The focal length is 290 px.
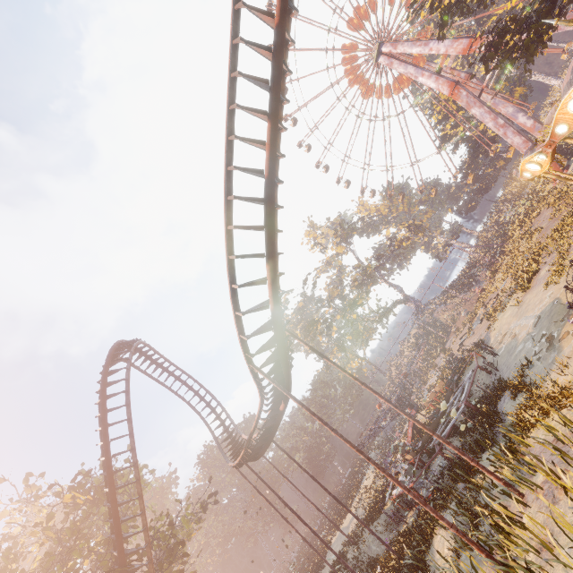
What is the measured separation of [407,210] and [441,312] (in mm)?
38720

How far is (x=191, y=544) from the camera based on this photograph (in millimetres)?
60656

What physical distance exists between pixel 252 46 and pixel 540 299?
20.1 m

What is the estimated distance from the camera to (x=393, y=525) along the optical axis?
18969 millimetres

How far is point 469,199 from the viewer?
6819 centimetres

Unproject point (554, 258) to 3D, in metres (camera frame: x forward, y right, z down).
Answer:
(19.08, 17.86, -1.88)

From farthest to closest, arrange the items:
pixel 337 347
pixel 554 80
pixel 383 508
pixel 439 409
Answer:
pixel 554 80
pixel 337 347
pixel 383 508
pixel 439 409

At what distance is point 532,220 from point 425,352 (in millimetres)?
22691

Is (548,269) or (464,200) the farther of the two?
(464,200)

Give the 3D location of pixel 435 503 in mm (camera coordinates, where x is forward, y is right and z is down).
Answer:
(14352, 7467, 10876)

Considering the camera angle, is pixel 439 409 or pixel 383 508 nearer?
pixel 439 409

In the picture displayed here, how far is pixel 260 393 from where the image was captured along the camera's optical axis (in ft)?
44.5

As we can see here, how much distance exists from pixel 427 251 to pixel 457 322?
39987 millimetres

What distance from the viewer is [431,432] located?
9.79m

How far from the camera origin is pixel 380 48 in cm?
3909

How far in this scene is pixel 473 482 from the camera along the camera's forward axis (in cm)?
1178

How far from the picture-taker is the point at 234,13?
852 centimetres

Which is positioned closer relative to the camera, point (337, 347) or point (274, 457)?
point (337, 347)

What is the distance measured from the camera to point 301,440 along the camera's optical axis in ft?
252

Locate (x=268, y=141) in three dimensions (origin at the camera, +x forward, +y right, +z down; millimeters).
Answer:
(9234, -592, -4689)

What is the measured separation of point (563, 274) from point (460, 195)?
6183 centimetres

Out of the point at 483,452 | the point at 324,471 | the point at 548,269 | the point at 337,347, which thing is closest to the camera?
the point at 483,452

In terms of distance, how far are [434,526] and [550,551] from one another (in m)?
9.42
